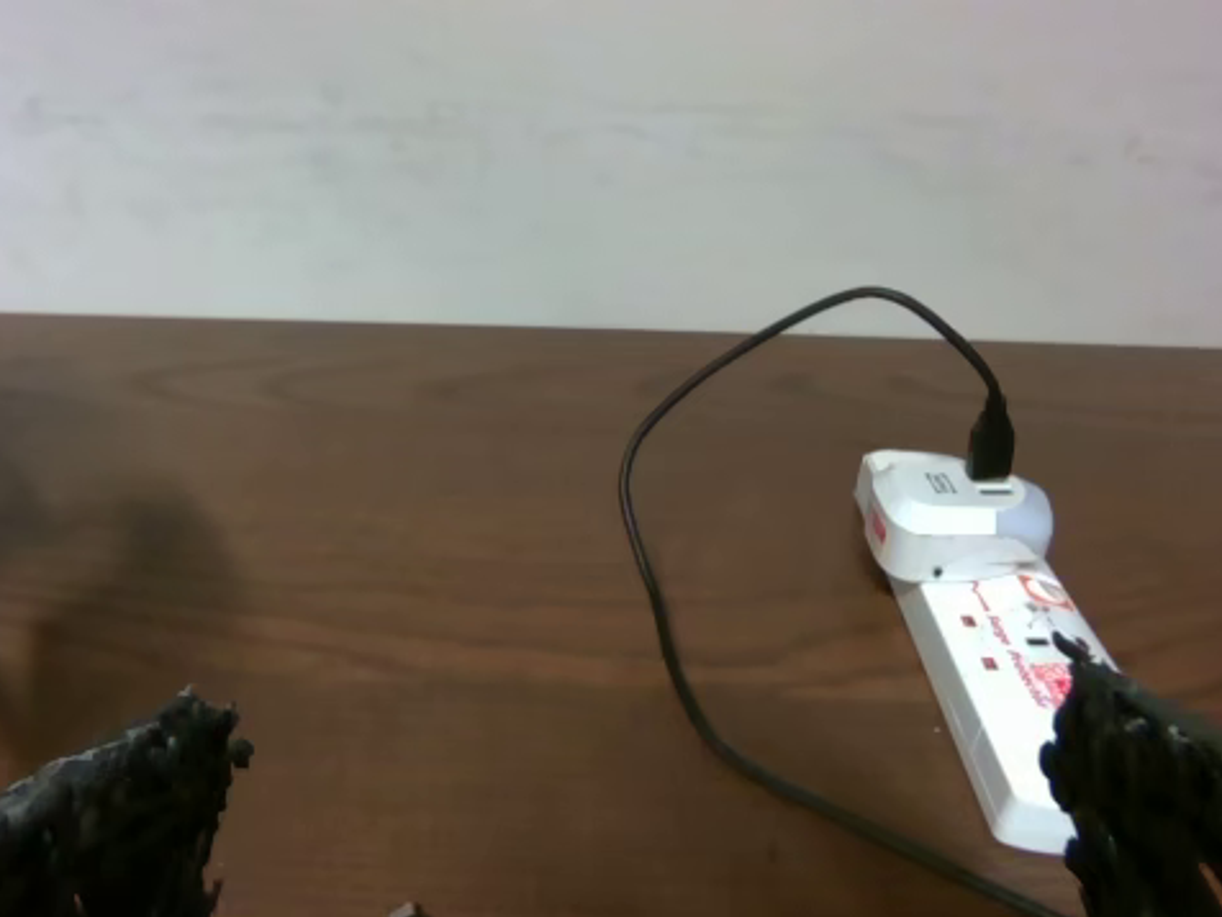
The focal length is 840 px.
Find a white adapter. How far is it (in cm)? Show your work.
Position in the image: (958, 530)
Endpoints: (925, 670), (1074, 606)
Apparent size = √((1074 − 925)² + (670 − 606)²) = 162 px
True size ≈ 6.1 cm
Distance = focal length × true size ÷ apparent size = 840 × 6.1 ÷ 162 = 31.6 cm
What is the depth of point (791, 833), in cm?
26.6
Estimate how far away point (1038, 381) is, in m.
0.542
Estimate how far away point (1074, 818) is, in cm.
8.8
